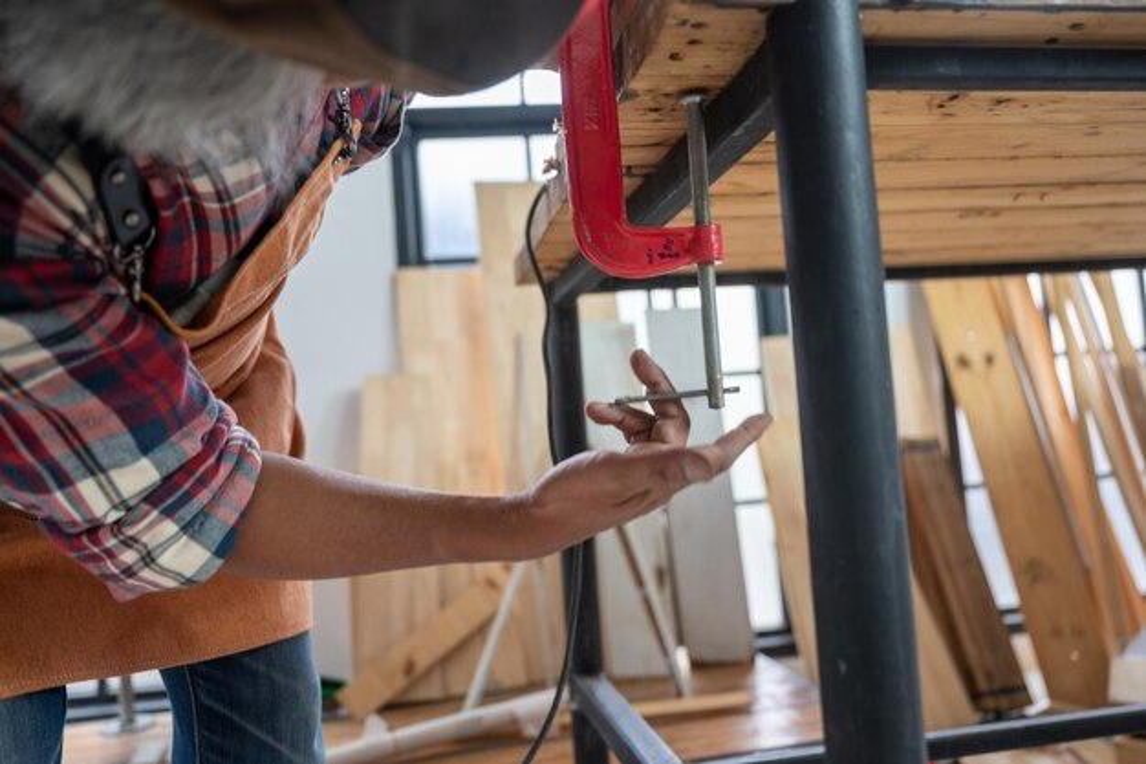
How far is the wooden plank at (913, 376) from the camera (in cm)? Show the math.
Endpoints: (910, 328), (920, 439)
True size ≈ 30.4 cm
Apparent size = √((920 - 910)² + (439 - 328)²) = 111 px
Focal length ≈ 990 px
Depth = focal length × true size / apparent size = 990 × 30.4 / 111 = 271.1 cm
